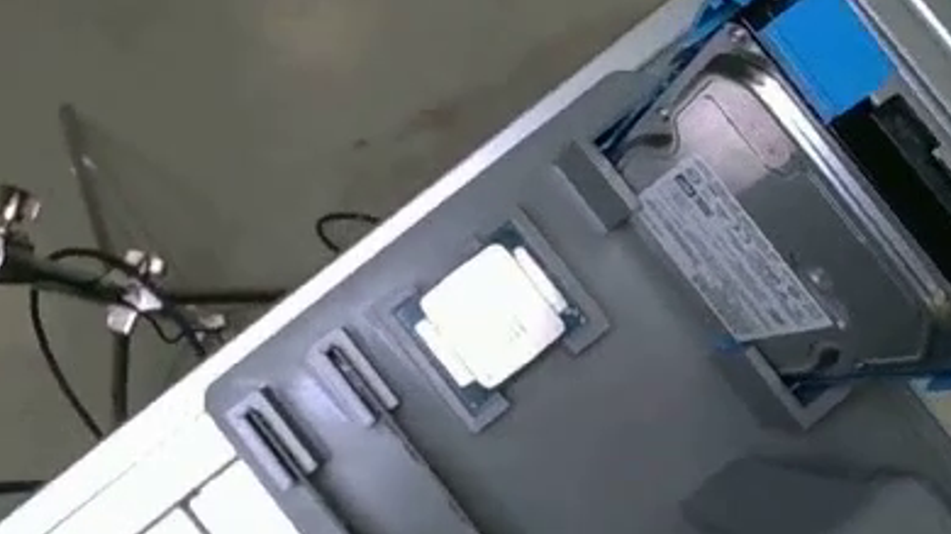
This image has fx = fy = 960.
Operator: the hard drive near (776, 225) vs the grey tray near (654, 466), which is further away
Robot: The grey tray is more distant.
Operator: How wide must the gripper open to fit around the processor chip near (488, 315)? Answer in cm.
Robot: That'd be about 4.9 centimeters.
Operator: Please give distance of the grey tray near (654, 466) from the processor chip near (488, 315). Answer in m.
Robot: Somewhere around 0.085 meters.
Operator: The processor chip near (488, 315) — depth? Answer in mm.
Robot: Around 345 millimeters.
